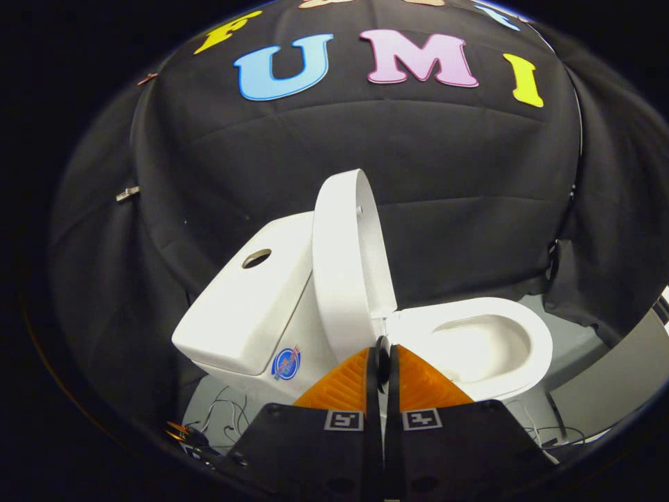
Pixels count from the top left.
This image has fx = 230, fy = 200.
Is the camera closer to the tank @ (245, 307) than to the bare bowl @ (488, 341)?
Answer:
yep
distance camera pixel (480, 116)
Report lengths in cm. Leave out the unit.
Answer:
48.1
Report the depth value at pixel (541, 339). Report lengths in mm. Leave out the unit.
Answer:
312
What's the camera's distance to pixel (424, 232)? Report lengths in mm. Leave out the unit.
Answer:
717
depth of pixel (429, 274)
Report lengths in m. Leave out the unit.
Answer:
0.805
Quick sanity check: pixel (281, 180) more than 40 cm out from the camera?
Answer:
yep
